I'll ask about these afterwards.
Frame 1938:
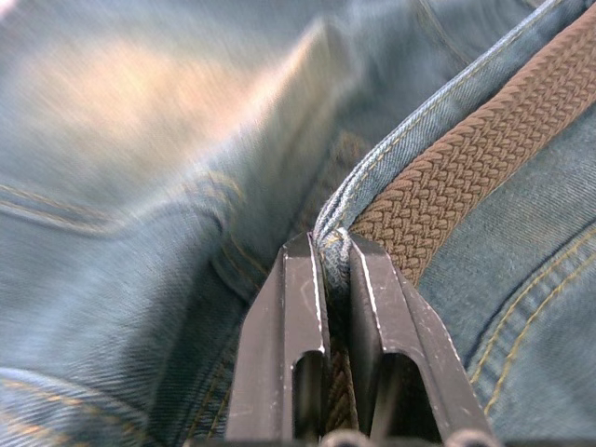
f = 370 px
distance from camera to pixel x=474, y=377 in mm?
109 mm
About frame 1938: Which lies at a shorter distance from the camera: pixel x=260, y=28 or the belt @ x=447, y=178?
the belt @ x=447, y=178
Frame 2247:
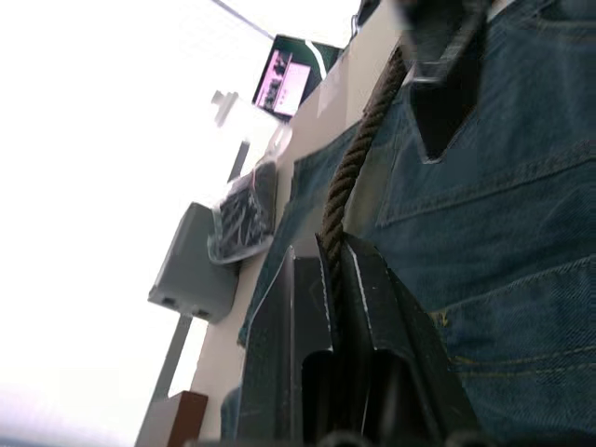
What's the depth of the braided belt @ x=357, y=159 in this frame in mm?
96 mm
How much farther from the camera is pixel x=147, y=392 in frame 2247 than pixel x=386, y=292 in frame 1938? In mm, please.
604 mm
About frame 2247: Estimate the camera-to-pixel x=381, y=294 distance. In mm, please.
68 mm
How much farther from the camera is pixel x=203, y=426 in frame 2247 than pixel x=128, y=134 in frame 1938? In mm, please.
318 mm
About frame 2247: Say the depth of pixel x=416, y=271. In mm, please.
259 mm
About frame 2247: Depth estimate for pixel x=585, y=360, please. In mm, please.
143 mm
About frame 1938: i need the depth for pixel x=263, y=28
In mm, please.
191 mm
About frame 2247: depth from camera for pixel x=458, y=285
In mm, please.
220 mm
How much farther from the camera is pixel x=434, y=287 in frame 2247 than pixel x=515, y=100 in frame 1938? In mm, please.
123 mm
